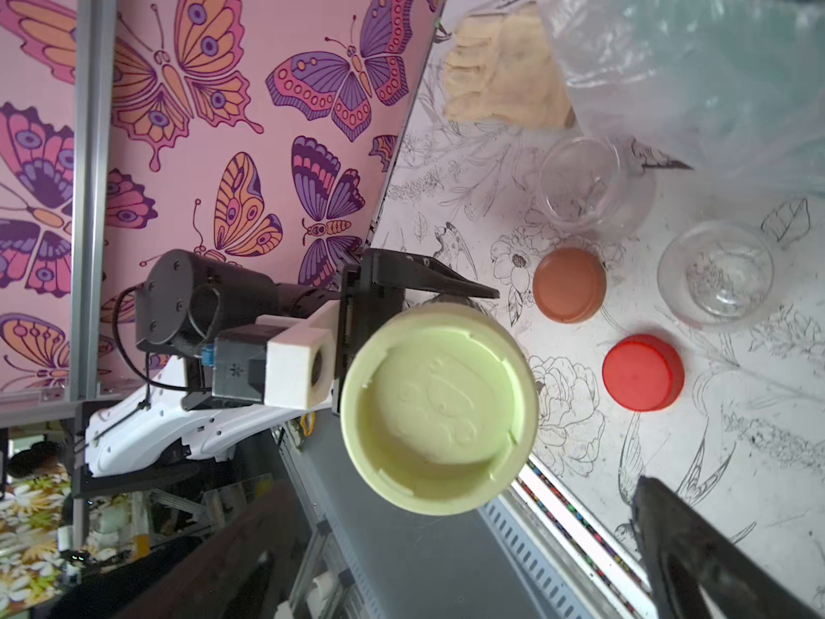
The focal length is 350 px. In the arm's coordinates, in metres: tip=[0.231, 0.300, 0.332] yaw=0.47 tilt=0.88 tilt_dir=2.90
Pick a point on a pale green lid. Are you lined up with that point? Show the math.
Pale green lid: at (439, 396)
Going straight down, the gripper lands at: (691, 380)
Gap right in the picture ≈ -0.045 m
Gap up in the picture ≈ 0.017 m (measured in the arm's xy plane; from this camera angle, the point appears below the landing spot)
Picture right, in the arm's axes = (cos(yaw), sin(yaw)) = (cos(0.47), sin(0.47)) = (0.892, 0.453)
Picture up, in the arm's axes = (-sin(yaw), cos(yaw)) = (-0.453, 0.892)
Move = gap right * picture right + gap up * picture up = -0.045 * (0.892, 0.453) + 0.017 * (-0.453, 0.892) = (-0.048, -0.005) m
Target = tip + move = (0.231, 0.300) + (-0.048, -0.005) = (0.183, 0.295) m
Distance to move = sqrt((-0.048)^2 + (-0.005)^2) = 0.048 m
Lined up (within 0.02 m)? 0.048 >= 0.02, so no
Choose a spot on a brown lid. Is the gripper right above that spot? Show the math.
Brown lid: at (570, 276)
Going straight down, the gripper lands at: (691, 380)
Gap right in the picture ≈ -0.110 m
Gap up in the picture ≈ 0.101 m
Picture right, in the arm's axes = (cos(yaw), sin(yaw)) = (cos(0.47), sin(0.47)) = (0.892, 0.453)
Picture up, in the arm's axes = (-sin(yaw), cos(yaw)) = (-0.453, 0.892)
Move = gap right * picture right + gap up * picture up = -0.110 * (0.892, 0.453) + 0.101 * (-0.453, 0.892) = (-0.144, 0.040) m
Target = tip + move = (0.231, 0.300) + (-0.144, 0.040) = (0.087, 0.340) m
Distance to move = sqrt((-0.144)^2 + 0.040^2) = 0.149 m
Lined up (within 0.02 m)? 0.149 >= 0.02, so no
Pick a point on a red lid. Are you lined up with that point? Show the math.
Red lid: at (642, 366)
Going straight down, the gripper lands at: (691, 380)
Gap right in the picture ≈ -0.034 m
Gap up in the picture ≈ 0.012 m
Picture right, in the arm's axes = (cos(yaw), sin(yaw)) = (cos(0.47), sin(0.47)) = (0.892, 0.453)
Picture up, in the arm's axes = (-sin(yaw), cos(yaw)) = (-0.453, 0.892)
Move = gap right * picture right + gap up * picture up = -0.034 * (0.892, 0.453) + 0.012 * (-0.453, 0.892) = (-0.036, -0.005) m
Target = tip + move = (0.231, 0.300) + (-0.036, -0.005) = (0.195, 0.295) m
Distance to move = sqrt((-0.036)^2 + (-0.005)^2) = 0.036 m
Lined up (within 0.02 m)? 0.036 >= 0.02, so no
